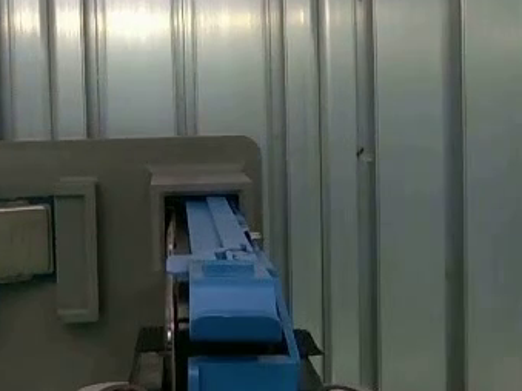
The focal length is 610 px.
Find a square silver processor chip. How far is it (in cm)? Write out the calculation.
Pixel: (10, 234)
Opposite edges: (9, 207), (13, 279)
Size in pixels = √((13 - 9)² + (279 - 207)²) = 72 px
Actual size ≈ 3.0 cm
Depth = focal length · actual size / size in pixels = 610 · 3.0 / 72 = 25.4 cm
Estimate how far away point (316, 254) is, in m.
0.274
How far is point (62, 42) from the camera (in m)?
0.269
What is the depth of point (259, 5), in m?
0.270
